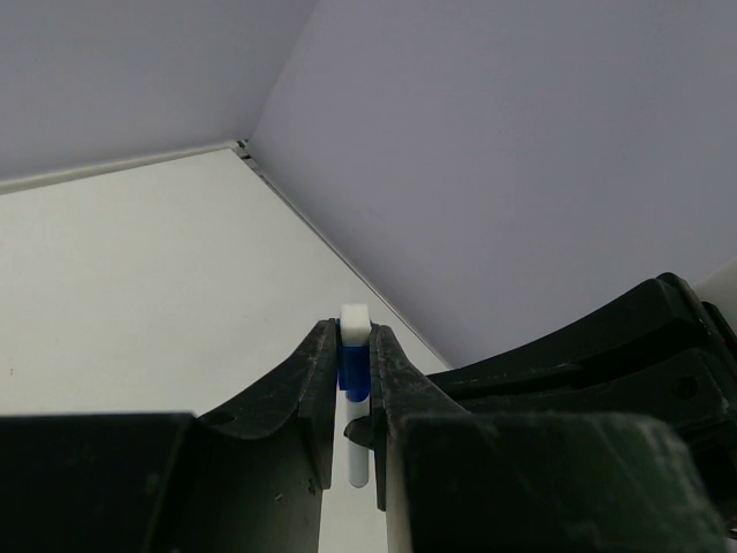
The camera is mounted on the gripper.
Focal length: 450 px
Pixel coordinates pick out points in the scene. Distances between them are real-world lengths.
Estimate the distance that separates the spot at pixel 264,366 and the spot at pixel 632,216.
0.504 m
Is the separation between the spot at pixel 591,205 and the camera under 1.2 m? (yes/no)
yes
For this image, determine the depth of the spot at pixel 458,58.
0.614 m
How far is it from the spot at pixel 458,58 over to the spot at pixel 523,165?
0.171 m
What distance is the spot at pixel 342,474 from the camera at?
0.514 m
